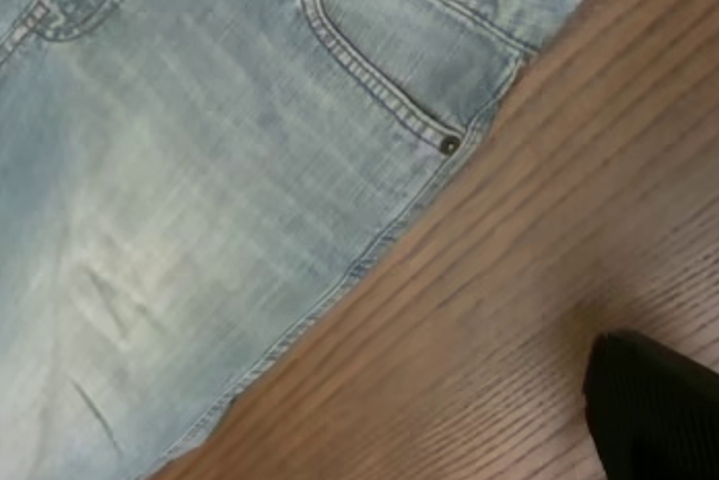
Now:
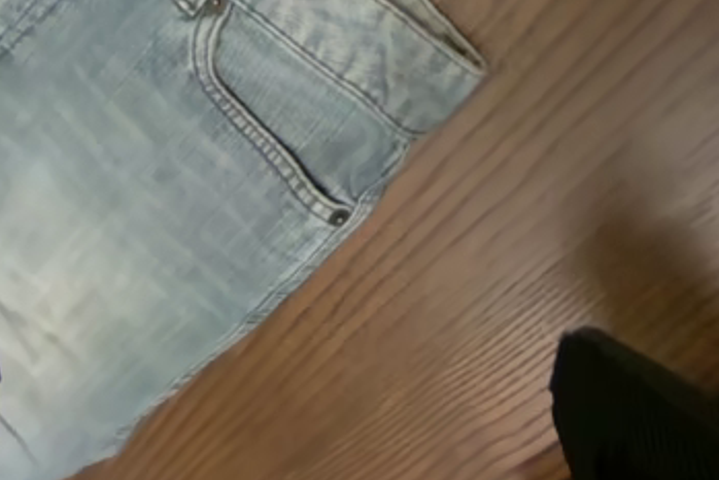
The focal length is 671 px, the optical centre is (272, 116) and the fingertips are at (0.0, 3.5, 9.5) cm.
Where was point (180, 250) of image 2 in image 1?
[282, 198]
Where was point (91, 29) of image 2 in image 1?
out of view
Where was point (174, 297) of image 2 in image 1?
[273, 254]
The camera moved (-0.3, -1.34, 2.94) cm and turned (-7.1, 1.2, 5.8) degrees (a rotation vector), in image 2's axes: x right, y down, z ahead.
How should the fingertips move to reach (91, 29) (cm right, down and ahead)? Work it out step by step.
In image 1: out of view, so can't triangulate
Depth ≈ 32.7 cm
Right of the camera = (x - centre x) · depth / focal length = (91 - 272) · 32.7 / 671 = -8.8 cm
Down from the camera = (y - centre y) · depth / focal length = (29 - 116) · 32.7 / 671 = -4.2 cm
Offset = (right, down, depth) - fingertips = (-8.8, -4.2, 32.7) - (0.0, 3.5, 9.5) = (-8.8, -7.7, 23.2) cm
Is that point where the fingertips would close? no
